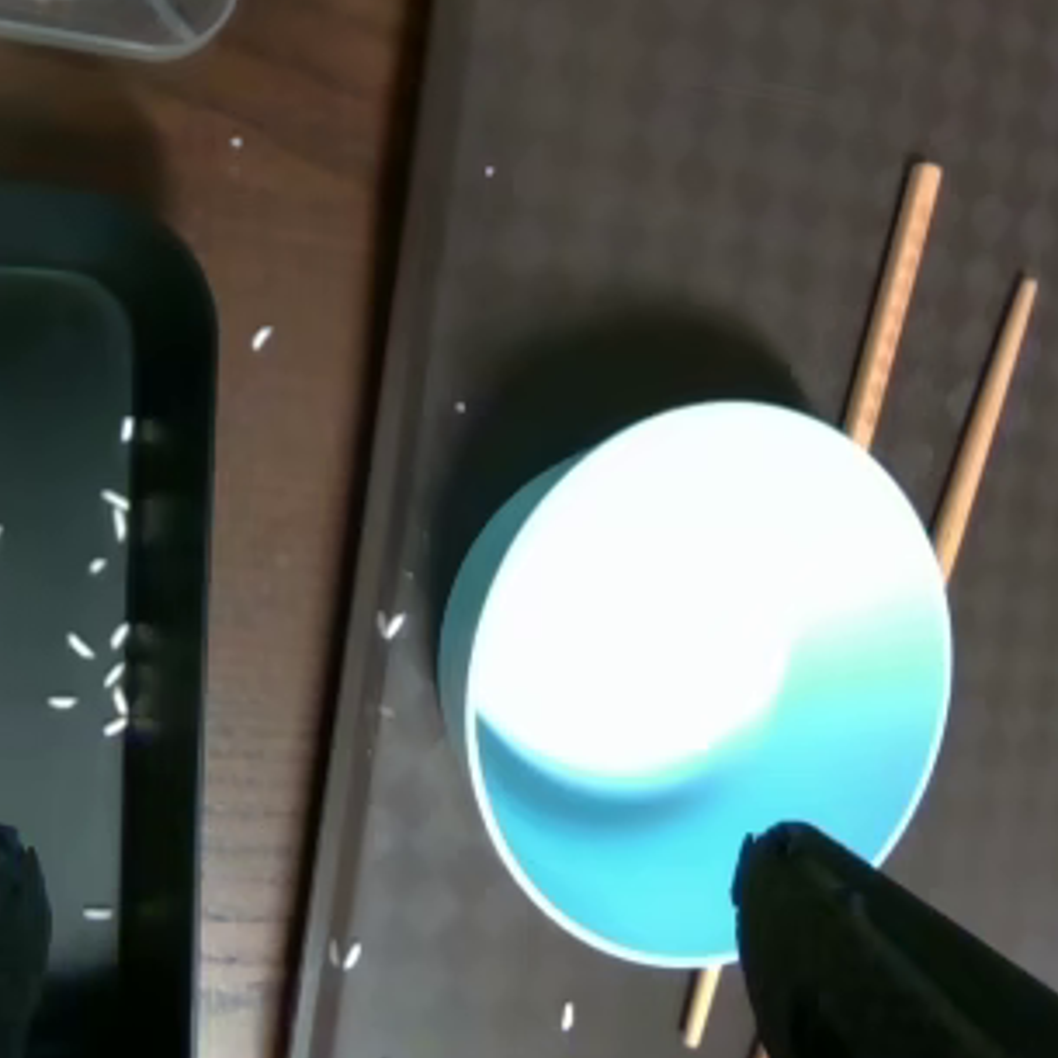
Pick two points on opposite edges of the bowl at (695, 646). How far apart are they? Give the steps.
Actual span: about 11.5 cm
Edges: (478, 799), (935, 559)
Span in pixels = sqrt((935 - 478)^2 + (799 - 559)^2) = 516 px
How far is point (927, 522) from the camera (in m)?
0.31
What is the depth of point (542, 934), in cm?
27.8
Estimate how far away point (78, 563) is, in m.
0.24
